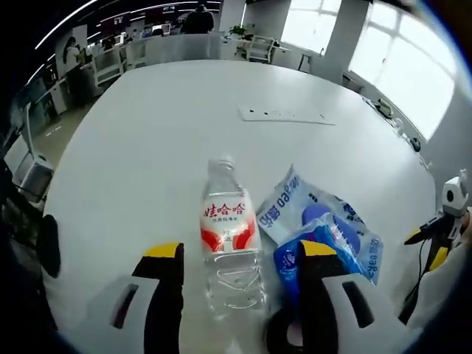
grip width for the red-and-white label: 46mm
